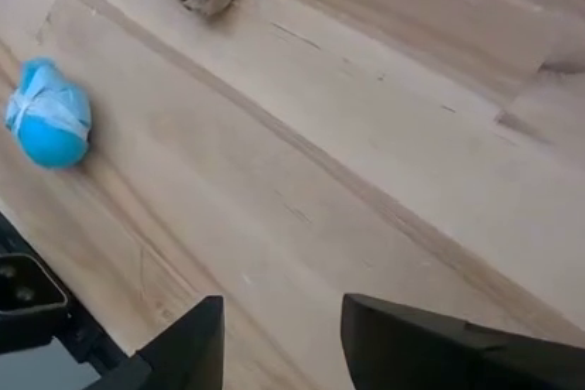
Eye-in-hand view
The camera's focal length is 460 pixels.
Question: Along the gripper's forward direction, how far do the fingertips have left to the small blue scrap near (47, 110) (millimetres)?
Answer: 142

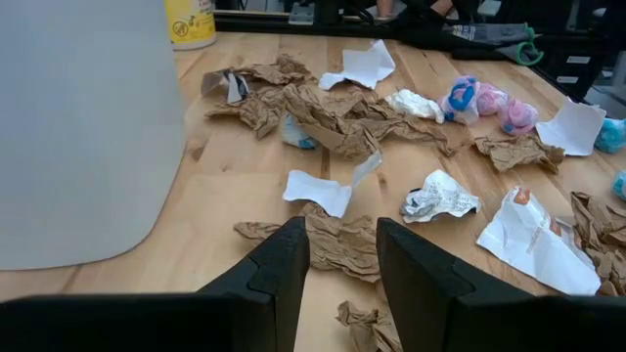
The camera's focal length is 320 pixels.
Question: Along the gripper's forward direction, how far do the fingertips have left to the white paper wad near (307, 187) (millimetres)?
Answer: 161

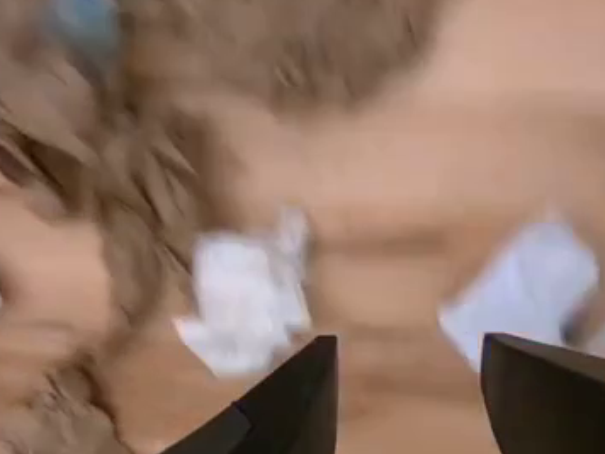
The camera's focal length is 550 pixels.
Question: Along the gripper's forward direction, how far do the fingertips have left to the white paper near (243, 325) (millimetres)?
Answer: 123

